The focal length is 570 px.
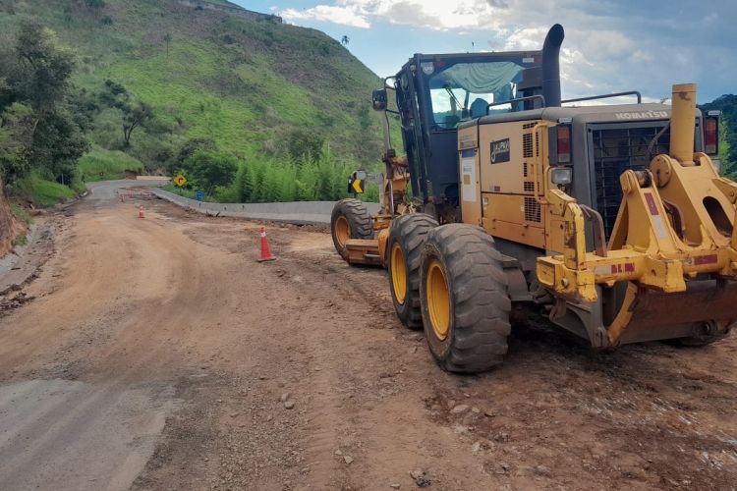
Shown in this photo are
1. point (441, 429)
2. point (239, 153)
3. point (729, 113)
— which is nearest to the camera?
point (441, 429)

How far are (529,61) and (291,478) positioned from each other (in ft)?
20.3

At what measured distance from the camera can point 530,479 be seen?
128 inches

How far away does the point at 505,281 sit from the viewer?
4.52 metres

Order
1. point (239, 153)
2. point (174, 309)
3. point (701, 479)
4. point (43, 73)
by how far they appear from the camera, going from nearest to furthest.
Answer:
point (701, 479)
point (174, 309)
point (43, 73)
point (239, 153)

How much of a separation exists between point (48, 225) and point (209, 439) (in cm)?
2237

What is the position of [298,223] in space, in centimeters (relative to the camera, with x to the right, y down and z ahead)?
(-246, -77, 1978)

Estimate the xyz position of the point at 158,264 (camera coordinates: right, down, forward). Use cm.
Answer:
(-447, 41, 1205)

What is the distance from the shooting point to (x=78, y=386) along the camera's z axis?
5.28 metres

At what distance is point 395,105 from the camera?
882 centimetres

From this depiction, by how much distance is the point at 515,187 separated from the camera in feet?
16.7

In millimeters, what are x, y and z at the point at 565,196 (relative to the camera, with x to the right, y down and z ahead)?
(1456, -360, 4184)

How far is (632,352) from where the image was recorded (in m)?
5.11

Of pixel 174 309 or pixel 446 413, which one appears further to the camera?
pixel 174 309

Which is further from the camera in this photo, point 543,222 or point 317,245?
point 317,245

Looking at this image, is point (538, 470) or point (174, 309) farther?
point (174, 309)

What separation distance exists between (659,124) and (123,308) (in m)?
7.27

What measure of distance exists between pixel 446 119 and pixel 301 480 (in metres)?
5.19

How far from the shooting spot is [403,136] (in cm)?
844

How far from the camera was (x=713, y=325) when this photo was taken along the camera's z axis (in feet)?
14.4

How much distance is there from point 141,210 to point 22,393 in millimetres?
21950

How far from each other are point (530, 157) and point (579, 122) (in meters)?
0.50

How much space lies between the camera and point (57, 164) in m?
37.2
